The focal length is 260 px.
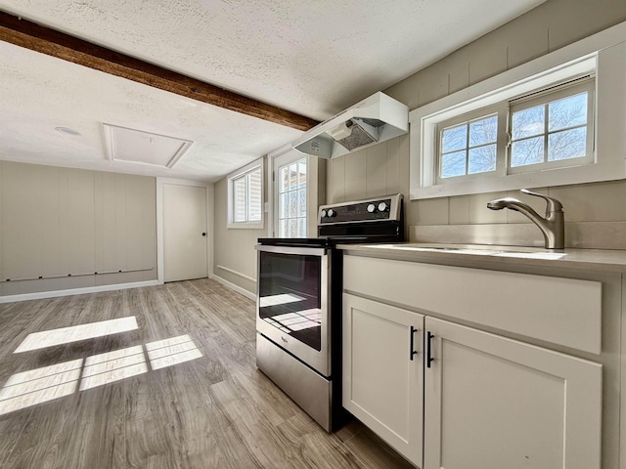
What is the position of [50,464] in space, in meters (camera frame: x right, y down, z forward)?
(-1.14, 1.00, 1.13)

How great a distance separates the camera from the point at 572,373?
658 mm

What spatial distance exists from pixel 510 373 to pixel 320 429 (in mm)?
995

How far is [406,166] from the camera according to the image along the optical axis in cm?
168

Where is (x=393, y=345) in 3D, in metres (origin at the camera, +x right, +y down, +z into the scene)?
(0.34, 0.46, 1.09)

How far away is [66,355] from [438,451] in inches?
108

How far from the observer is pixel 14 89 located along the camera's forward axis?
1844mm

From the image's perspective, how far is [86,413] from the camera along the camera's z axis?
1.46 m

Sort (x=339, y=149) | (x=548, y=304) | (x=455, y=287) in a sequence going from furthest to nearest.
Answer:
(x=339, y=149)
(x=455, y=287)
(x=548, y=304)

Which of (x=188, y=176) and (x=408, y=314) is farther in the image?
(x=188, y=176)

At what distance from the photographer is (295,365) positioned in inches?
60.5

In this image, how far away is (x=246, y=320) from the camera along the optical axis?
2.96 m

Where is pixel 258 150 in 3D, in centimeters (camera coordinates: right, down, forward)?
(-69, -106, 331)

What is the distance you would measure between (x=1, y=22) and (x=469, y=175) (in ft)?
8.01

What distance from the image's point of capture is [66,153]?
341cm

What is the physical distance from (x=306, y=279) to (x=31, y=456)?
1.46m

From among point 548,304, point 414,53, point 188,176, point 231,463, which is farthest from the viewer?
point 188,176

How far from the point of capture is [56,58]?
149cm

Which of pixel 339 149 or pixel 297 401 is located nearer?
pixel 297 401

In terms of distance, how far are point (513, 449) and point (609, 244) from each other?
82 centimetres

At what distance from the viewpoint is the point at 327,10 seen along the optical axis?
120 cm

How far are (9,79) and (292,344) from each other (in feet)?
8.29

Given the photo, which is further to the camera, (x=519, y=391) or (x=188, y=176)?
(x=188, y=176)
